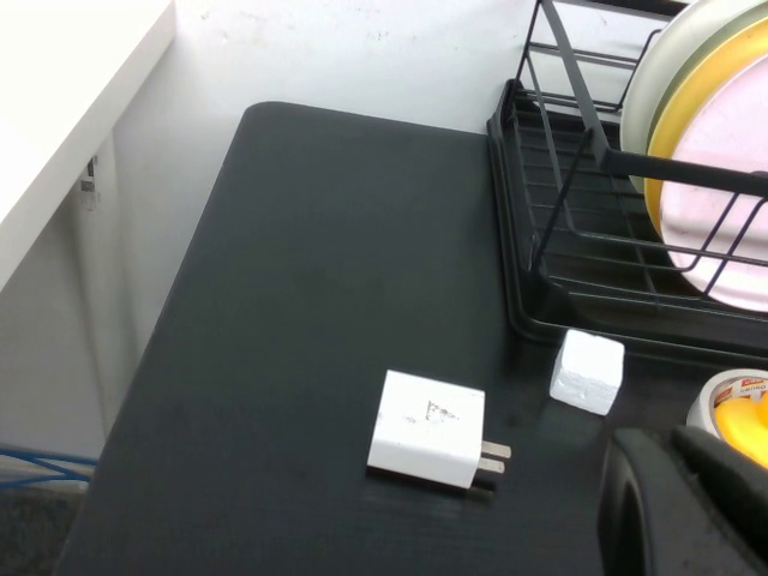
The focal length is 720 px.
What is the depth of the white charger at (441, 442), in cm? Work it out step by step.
Actual size ≈ 5.0 cm
Opposite edges: (433, 480), (455, 385)
Size in the image = √((455 - 433)² + (480 - 385)²) = 98 px
Distance from the camera = focal length × actual size / size in the image = 720 × 5.0 / 98 = 36.7 cm
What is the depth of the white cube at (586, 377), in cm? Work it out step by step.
Actual size ≈ 4.5 cm
Opposite edges: (577, 406), (600, 336)
Size in the image = √((600 - 577)² + (406 - 336)²) = 74 px
Distance from the camera = focal length × actual size / size in the image = 720 × 4.5 / 74 = 43.8 cm
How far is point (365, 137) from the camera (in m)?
0.66
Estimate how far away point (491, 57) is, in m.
0.68
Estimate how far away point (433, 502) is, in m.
0.35
